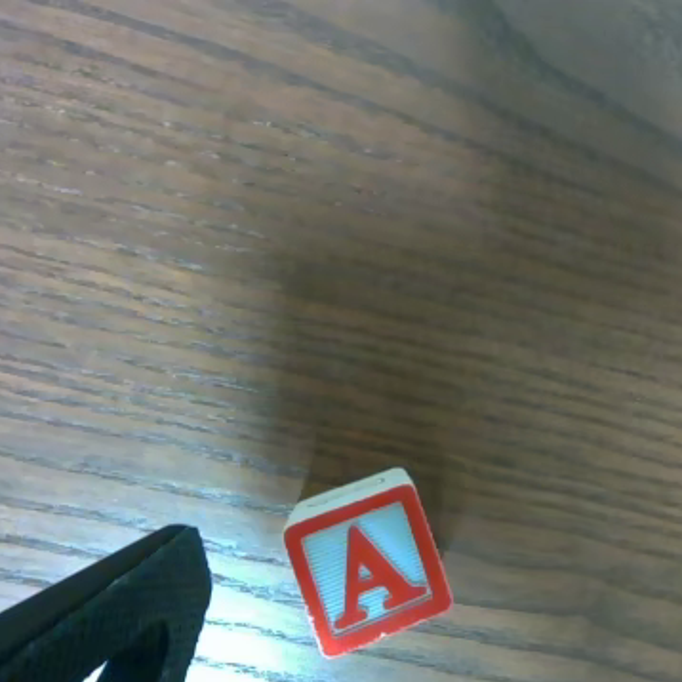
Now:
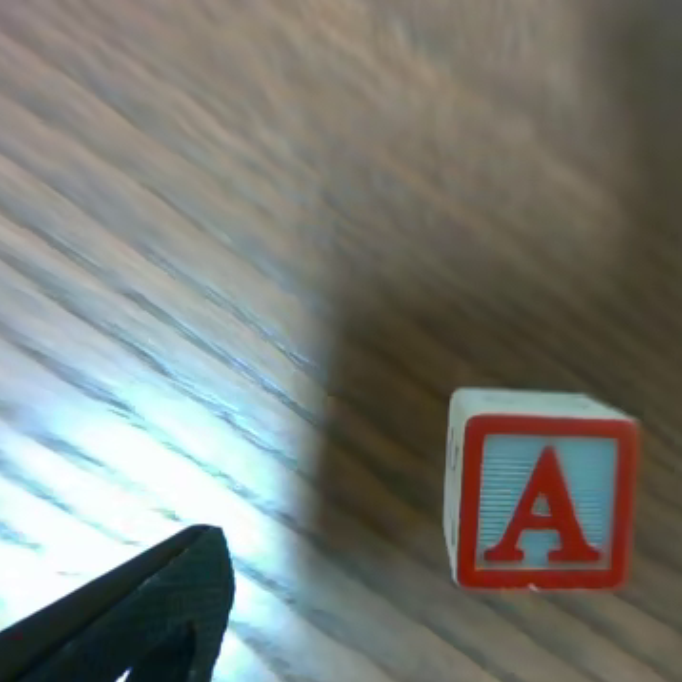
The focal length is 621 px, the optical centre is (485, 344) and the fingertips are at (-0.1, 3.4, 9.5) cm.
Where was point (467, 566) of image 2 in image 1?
[326, 637]
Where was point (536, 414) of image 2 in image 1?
[334, 507]
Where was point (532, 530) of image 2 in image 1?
[365, 592]
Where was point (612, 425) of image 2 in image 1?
[394, 492]
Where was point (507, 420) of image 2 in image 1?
[313, 521]
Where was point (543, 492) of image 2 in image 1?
[362, 561]
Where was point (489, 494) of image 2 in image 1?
[322, 579]
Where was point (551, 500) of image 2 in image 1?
[370, 564]
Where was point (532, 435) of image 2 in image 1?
[336, 524]
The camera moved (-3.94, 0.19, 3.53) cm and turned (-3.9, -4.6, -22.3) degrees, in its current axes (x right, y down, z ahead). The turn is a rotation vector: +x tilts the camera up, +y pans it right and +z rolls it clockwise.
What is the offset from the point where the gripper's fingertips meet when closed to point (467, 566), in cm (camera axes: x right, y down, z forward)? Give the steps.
Same point in image 1: (326, 637)
Lens distortion: small
Without the rotation = (326, 637) rotated by (3.9, 4.6, 22.3) degrees = (294, 514)
Disparity in x = 294 - 467 = -173 px
Pixels from centre = 294 - 485 = -191 px
Depth = (focal length × move right - pixels from centre × move ahead) / disparity = (621 × (-3.94) - (-191) × 3.53) / (-173) = (-2446.74 - (-674.23)) / (-173) = -1772.51 / (-173) = 10.2 cm
Right of the camera = (x - centre x) × depth / focal length = (467 - 485) × 10.2 / 621 = -0.3 cm
Down from the camera = (y - centre y) × depth / focal length = (566 - 344) × 10.2 / 621 = 3.6 cm
Offset = (right, down, depth) - fingertips = (-0.3, 3.6, 10.2) - (-0.1, 3.4, 9.5) = (-0.2, 0.2, 0.7) cm
Is that point where the fingertips would close? maybe
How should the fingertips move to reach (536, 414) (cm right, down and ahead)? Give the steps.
Same point in image 1: (334, 507)
Lens distortion: small
Without the rotation = (334, 507) rotated by (3.9, 4.6, 22.3) degrees = (346, 403)
Disparity in x = 346 - 536 = -190 px
Pixels from centre = 346 - 485 = -139 px
Depth = (focal length × move right - pixels from centre × move ahead) / disparity = (621 × (-3.94) - (-139) × 3.53) / (-190) = (-2446.74 - (-490.67)) / (-190) = -1956.07 / (-190) = 10.3 cm
Right of the camera = (x - centre x) × depth / focal length = (536 - 485) × 10.3 / 621 = 0.8 cm
Down from the camera = (y - centre y) × depth / focal length = (414 - 344) × 10.3 / 621 = 1.2 cm
Offset = (right, down, depth) - fingertips = (0.8, 1.2, 10.3) - (-0.1, 3.4, 9.5) = (0.9, -2.2, 0.8) cm
Is that point where the fingertips would close? no
